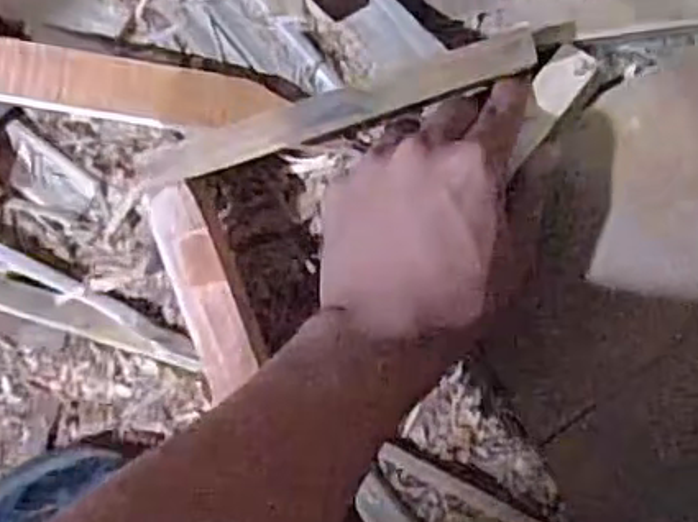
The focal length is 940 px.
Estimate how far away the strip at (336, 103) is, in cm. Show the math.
Edges: (139, 178), (536, 46)
Actual size ~ 19.2 cm
Size in the image = sqrt((536 - 139)**2 + (178 - 46)**2) = 418 px
Distance = focal length * actual size / size in the image = 940 * 19.2 / 418 = 43.2 cm
